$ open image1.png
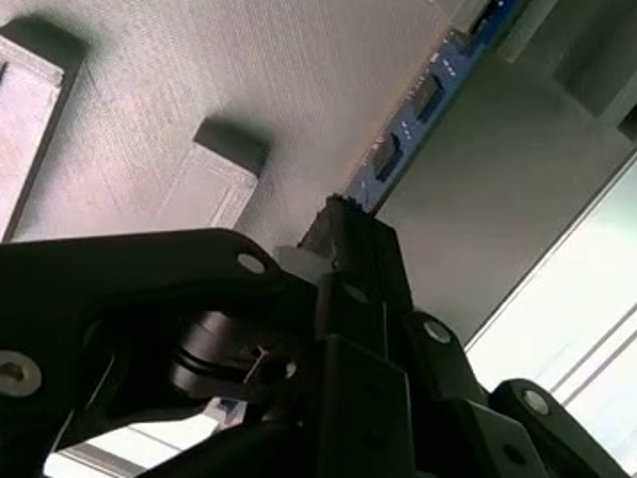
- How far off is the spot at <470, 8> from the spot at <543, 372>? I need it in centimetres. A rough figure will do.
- Best guess: 11 cm.
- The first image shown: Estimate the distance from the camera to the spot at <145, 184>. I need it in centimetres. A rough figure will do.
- I'd say 17 cm.
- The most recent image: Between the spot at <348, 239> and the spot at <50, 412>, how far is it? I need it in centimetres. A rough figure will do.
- 9 cm
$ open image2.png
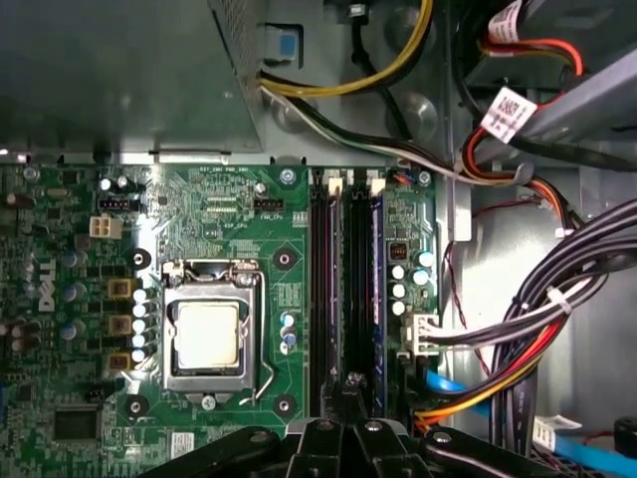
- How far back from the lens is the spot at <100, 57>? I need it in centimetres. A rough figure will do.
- That's 12 cm.
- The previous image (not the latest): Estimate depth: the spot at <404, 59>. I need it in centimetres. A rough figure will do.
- I'd say 16 cm.
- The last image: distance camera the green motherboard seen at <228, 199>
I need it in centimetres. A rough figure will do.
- About 21 cm from the camera.
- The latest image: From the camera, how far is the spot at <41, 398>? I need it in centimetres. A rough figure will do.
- 20 cm.
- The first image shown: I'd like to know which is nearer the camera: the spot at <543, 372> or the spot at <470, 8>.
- Closer: the spot at <470, 8>
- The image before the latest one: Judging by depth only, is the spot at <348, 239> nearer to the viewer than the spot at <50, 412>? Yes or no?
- No.
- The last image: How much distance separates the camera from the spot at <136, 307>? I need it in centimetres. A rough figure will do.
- 20 cm.
